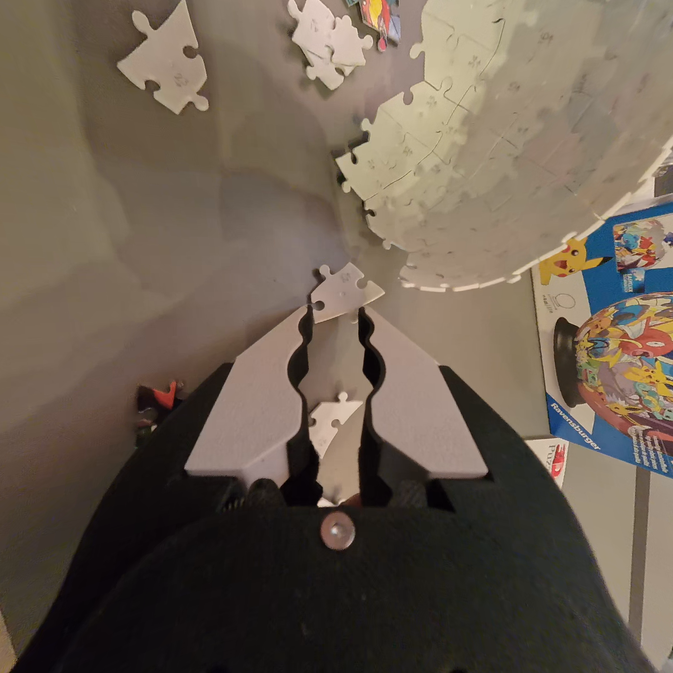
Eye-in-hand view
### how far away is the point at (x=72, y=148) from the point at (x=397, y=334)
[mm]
Just about 145 mm.

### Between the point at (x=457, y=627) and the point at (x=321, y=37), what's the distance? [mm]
221 mm or so.

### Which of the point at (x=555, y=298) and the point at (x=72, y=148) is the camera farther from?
That's the point at (x=555, y=298).

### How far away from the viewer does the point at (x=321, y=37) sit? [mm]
It's roughly 144 mm from the lens.

